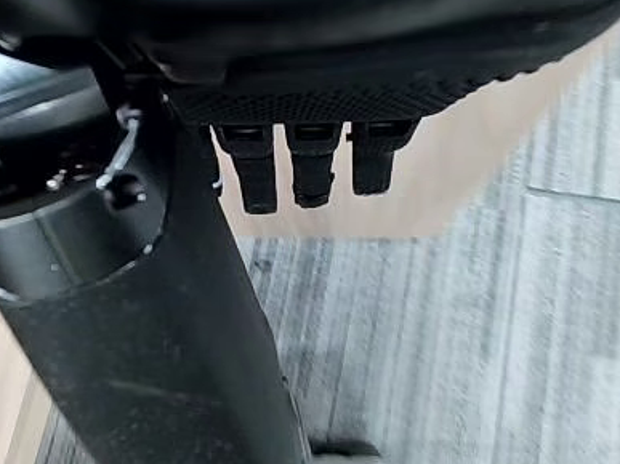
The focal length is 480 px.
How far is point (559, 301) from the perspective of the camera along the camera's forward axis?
0.620 m

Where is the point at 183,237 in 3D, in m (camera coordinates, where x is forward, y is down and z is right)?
(0.070, 0.001, -0.019)

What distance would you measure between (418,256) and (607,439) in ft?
0.964

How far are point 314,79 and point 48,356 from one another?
2.22 inches

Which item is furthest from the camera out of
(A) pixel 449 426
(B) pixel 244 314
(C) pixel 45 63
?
(A) pixel 449 426

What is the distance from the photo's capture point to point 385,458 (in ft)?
1.930

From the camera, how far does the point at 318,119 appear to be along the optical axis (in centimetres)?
8.4

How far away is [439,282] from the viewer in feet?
2.065

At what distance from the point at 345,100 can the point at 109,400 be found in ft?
0.199

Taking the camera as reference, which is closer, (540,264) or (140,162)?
(140,162)

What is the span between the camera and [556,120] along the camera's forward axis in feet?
2.195

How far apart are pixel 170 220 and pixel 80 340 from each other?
0.074 feet

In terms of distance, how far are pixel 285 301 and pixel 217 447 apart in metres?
0.547

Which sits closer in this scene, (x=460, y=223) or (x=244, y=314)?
(x=244, y=314)

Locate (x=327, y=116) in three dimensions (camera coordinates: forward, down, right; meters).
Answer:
(0.083, -0.020, 0.003)

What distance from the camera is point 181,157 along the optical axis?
0.070 m

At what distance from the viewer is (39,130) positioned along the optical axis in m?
0.061

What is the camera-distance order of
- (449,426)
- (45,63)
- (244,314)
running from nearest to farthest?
(45,63)
(244,314)
(449,426)

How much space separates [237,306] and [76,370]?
2.8cm

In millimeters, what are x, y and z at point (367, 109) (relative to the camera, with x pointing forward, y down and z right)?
(81, -20, 9)

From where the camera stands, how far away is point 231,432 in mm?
87

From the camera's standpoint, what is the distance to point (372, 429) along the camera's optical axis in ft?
1.958

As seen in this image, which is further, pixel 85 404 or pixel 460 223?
pixel 460 223
